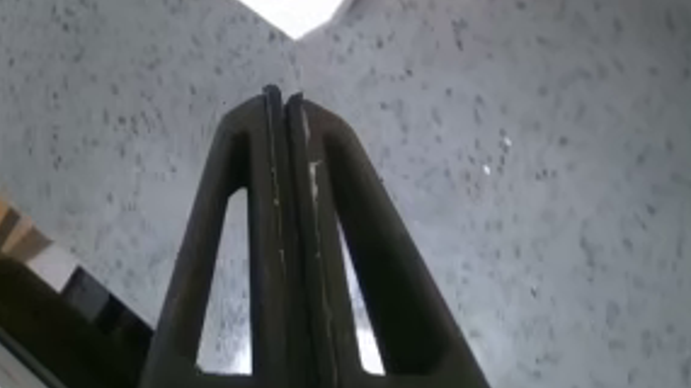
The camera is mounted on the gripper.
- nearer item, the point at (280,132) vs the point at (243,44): point at (280,132)
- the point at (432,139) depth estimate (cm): 32.7
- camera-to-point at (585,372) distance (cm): 32.5
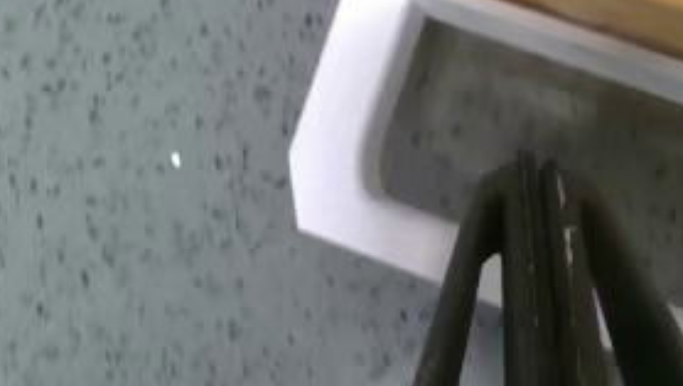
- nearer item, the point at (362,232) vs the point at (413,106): point at (362,232)
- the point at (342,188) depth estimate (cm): 16.8
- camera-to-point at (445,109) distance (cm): 19.8
